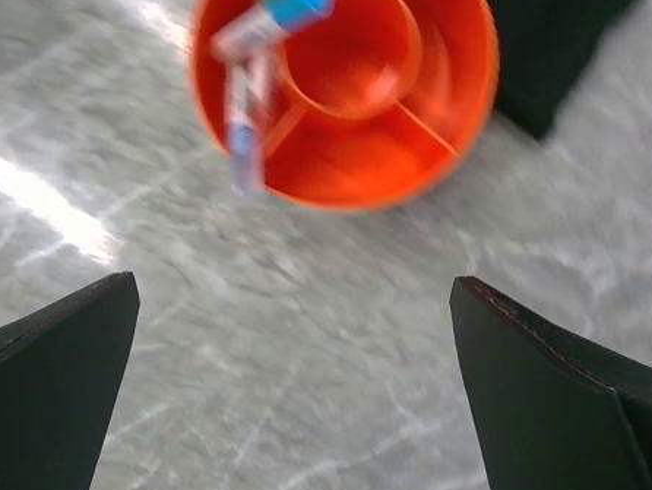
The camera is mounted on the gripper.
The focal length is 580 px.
**Question:** Determine whether the spot at pixel (465, 316) or the spot at pixel (72, 19) is closer to the camera.
**Answer:** spot at pixel (465, 316)

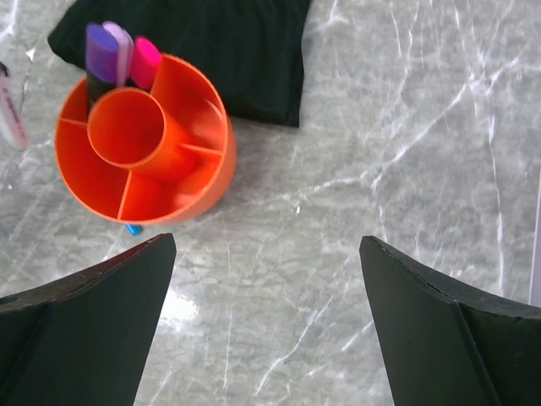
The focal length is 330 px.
**Question:** Determine whether the spot at pixel (523, 392) or the spot at pixel (441, 19) is closer to the camera.
**Answer:** spot at pixel (523, 392)

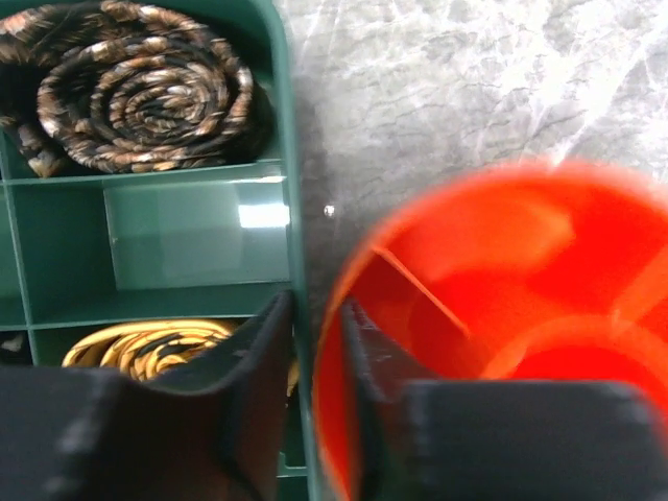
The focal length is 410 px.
**Question:** Determine whether the spot at pixel (396, 380) or the spot at pixel (627, 53) is closer to the camera.
**Answer:** spot at pixel (396, 380)

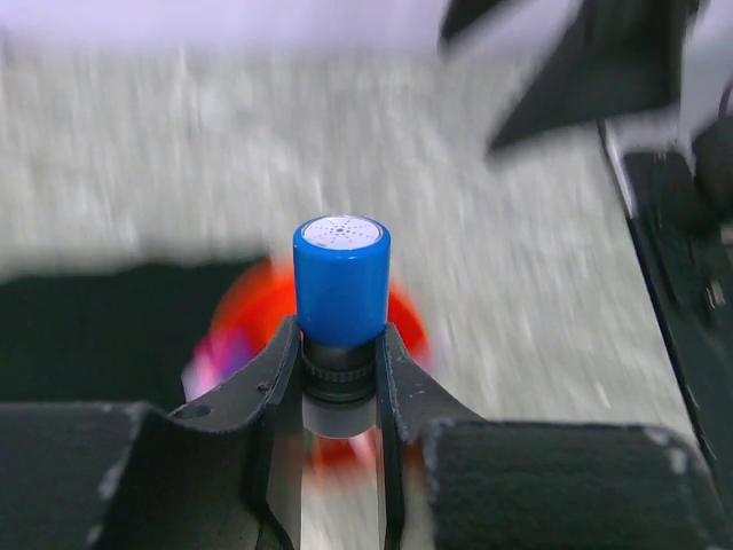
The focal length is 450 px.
**Question:** Determine whether the spot at pixel (170, 42) or the spot at pixel (709, 426) is closer to the camera.
**Answer:** spot at pixel (709, 426)

